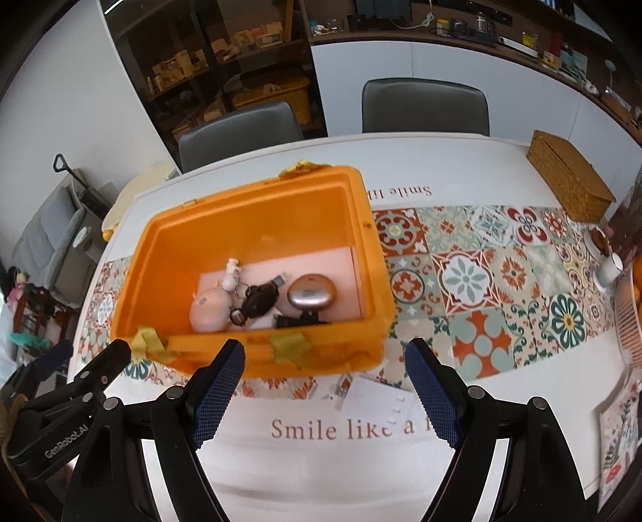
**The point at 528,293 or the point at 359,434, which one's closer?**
The point at 359,434

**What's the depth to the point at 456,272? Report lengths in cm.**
32.7 centimeters

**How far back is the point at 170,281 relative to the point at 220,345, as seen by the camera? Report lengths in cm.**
13.5 centimeters

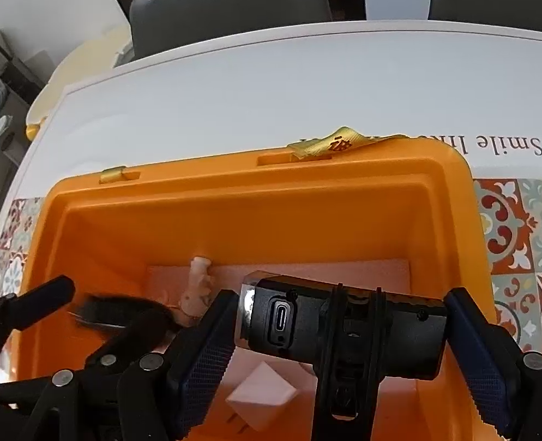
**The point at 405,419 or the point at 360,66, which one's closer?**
The point at 405,419

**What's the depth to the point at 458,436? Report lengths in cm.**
10.1 centimeters

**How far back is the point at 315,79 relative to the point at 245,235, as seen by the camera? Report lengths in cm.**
16.4 centimeters

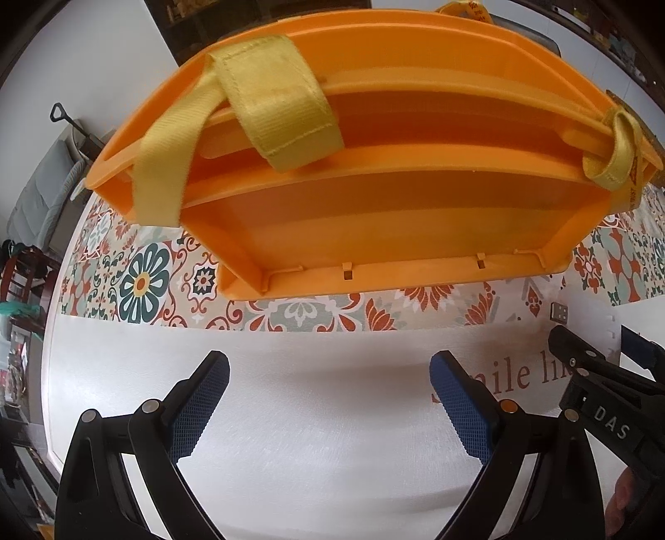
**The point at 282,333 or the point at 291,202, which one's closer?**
The point at 291,202

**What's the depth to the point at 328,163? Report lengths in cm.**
7.2 centimeters

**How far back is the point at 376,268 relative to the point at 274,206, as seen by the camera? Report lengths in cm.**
5.9 centimeters

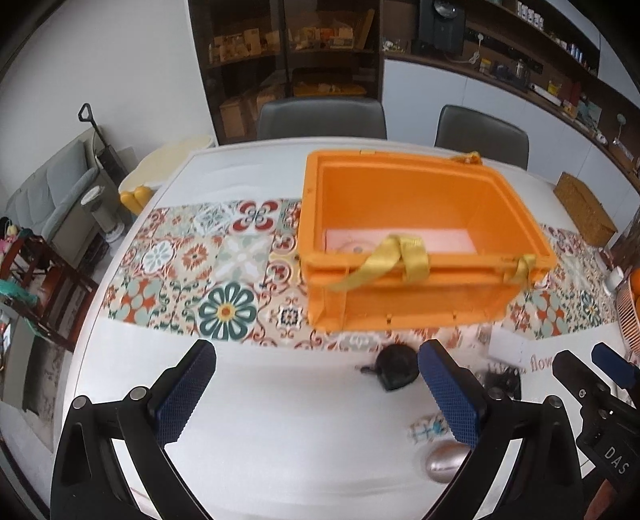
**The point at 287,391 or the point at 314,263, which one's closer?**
The point at 314,263

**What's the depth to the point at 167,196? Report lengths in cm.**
52.3 centimeters

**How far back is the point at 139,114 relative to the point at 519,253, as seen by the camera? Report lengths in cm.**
93.2 centimeters

